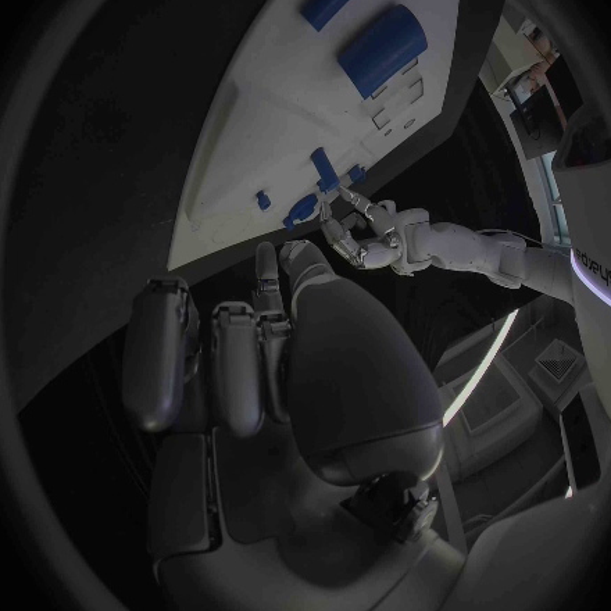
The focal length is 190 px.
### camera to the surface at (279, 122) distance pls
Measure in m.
0.11 m.

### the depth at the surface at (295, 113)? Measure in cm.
11 cm.

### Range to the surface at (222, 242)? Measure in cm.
26 cm.

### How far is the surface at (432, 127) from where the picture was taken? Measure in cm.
29 cm.

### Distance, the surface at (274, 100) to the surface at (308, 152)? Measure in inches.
3 in.

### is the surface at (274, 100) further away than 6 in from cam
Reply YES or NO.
NO.

